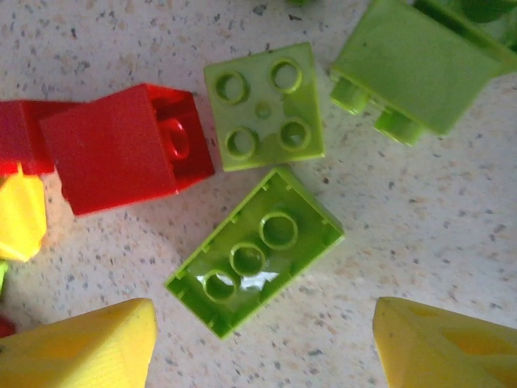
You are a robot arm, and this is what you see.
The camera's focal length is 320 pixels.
Query: To grasp the red brick, what opening width is needed? [cm] A rough figure will do.
Result: 3
Query: How much distance separates the camera from the upside-down lime green lego? [cm] A rough figure will do.
Result: 11
Query: How long is the red brick in actual size? [cm] A rough figure will do.
Result: 5
Query: How much distance separates the camera from the red brick? [cm] A rough figure will do.
Result: 9
Query: Give me the direct distance from the red brick @ column 122, row 149 to the upside-down lime green lego @ column 257, row 250. [cm] A rough figure will do.
Result: 5
